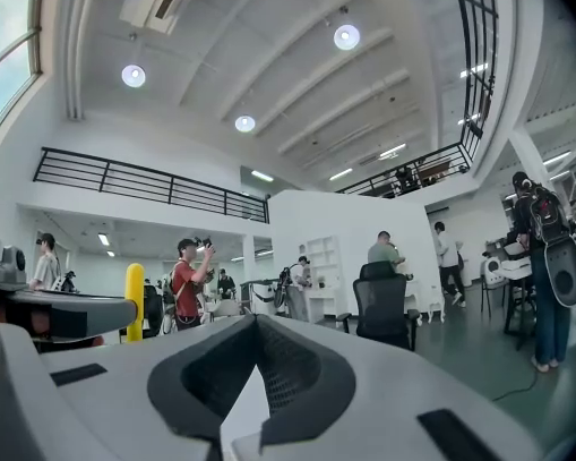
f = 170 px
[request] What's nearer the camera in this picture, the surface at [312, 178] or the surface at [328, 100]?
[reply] The surface at [328, 100].
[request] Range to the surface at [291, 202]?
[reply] 4.71 metres.
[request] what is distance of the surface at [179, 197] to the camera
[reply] 3.45 metres.
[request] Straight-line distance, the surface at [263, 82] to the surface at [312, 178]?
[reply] 4.78 metres.
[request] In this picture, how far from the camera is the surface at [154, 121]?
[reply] 3.21 metres.
